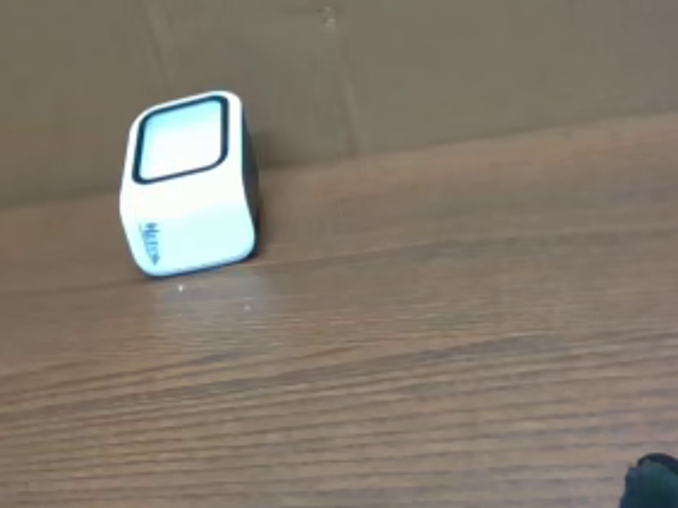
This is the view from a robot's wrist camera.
Q: In this picture, how far from the camera is the spot at pixel (x=77, y=413)?
(A) 257 mm
(B) 430 mm
(C) 718 mm
A: (B)
Q: In this picture, how far from the camera is the spot at pixel (x=195, y=1)?
(A) 608 mm
(B) 421 mm
(C) 1270 mm
(D) 879 mm
A: (A)
Q: In this picture, how far from the camera is the spot at pixel (x=29, y=123)?
(A) 395 mm
(B) 223 mm
(C) 126 mm
(D) 701 mm
A: (D)
Q: In this picture, how far from the camera is the spot at pixel (x=87, y=37)?
(A) 643 mm
(B) 300 mm
(C) 140 mm
A: (A)
Q: In this picture, how far from the camera is the spot at pixel (x=350, y=168)?
(A) 1023 mm
(B) 633 mm
A: (B)
Q: In this picture, how far from the camera is the spot at pixel (x=437, y=317)?
(A) 1655 mm
(B) 847 mm
(C) 434 mm
A: (C)
Q: Give the depth of the spot at pixel (x=425, y=377) relative to the camera.
(A) 395 mm
(B) 212 mm
(C) 733 mm
(D) 1361 mm
A: (A)
